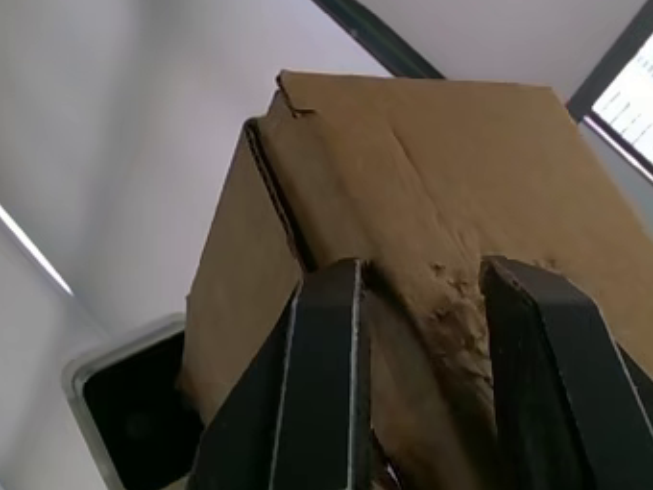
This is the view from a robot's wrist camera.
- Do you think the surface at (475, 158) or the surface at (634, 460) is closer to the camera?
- The surface at (634, 460) is nearer the lens.
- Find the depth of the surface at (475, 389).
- Depth: 9.7 cm.
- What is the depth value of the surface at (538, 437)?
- It's 7.3 cm away.
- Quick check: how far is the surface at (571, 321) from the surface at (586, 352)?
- It comes to 0.4 cm.
